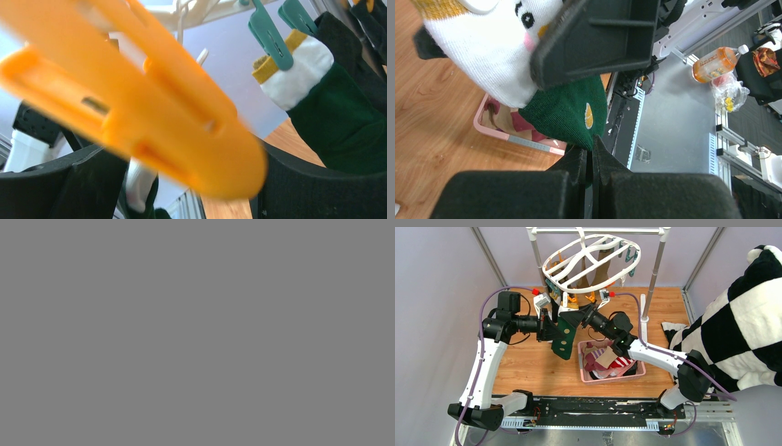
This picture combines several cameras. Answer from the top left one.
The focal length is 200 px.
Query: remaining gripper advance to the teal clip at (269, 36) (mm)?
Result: Approximately 85 mm
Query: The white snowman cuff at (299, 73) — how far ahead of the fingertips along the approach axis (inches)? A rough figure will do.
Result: Approximately 3 in
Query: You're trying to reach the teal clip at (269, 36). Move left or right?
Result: Right
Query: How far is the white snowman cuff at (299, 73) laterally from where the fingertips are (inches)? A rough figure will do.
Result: Right 4 in
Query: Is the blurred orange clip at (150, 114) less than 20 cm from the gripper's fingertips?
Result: Yes
